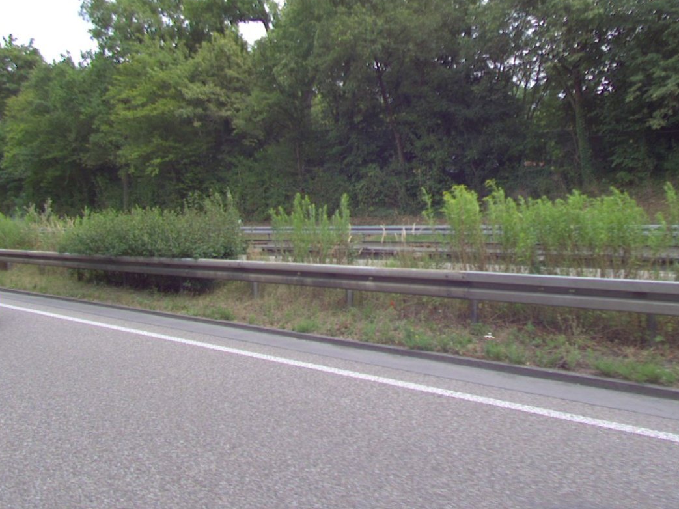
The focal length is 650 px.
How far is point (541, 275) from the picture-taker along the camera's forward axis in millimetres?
7034

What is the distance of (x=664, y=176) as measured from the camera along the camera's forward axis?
2391cm

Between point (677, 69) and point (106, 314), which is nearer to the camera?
point (106, 314)

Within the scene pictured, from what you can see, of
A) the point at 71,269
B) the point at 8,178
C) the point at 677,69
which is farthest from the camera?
the point at 8,178

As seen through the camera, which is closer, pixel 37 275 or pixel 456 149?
pixel 37 275

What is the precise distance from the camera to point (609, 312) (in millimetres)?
6661

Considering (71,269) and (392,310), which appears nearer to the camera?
(392,310)

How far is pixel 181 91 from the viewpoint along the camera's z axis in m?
37.1

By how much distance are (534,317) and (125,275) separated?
839 centimetres

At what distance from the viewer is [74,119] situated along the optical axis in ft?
148

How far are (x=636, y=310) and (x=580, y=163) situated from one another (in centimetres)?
2229

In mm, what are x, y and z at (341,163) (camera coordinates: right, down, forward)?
(126, -4775, 34681)

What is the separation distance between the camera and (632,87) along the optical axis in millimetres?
23124

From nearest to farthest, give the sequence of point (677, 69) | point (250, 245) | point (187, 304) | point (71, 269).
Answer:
point (187, 304)
point (250, 245)
point (71, 269)
point (677, 69)

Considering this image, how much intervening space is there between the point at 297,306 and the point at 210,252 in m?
2.10

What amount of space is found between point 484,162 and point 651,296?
23.7 meters

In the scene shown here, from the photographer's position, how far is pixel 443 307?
8471mm

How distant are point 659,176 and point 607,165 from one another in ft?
8.14

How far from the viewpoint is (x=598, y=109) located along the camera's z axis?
2447cm

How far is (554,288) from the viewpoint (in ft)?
21.5

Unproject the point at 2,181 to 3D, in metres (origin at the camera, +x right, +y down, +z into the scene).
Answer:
(-31.12, -6.64, 60.88)

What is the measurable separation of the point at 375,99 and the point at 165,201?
1696 centimetres

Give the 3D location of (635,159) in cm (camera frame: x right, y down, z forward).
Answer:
(1123, -350, 2414)
